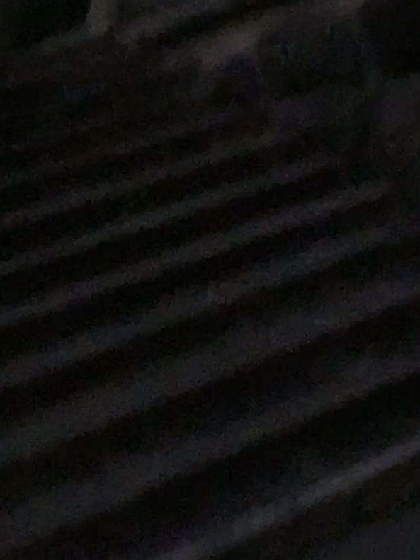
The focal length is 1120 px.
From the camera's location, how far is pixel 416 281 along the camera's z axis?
444 centimetres

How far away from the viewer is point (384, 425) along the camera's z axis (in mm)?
3814

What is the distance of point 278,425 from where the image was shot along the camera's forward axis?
367 cm

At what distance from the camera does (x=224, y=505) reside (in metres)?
3.46
